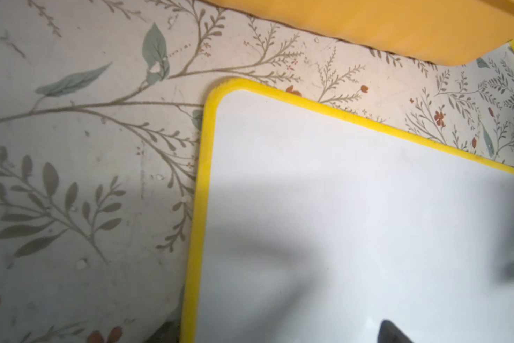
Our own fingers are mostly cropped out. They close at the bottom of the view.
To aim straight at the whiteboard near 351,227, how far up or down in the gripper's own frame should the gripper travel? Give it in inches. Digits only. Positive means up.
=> 0.6
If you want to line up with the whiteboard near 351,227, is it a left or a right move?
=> right
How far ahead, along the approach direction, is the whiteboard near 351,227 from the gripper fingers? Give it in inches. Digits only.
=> 2.0
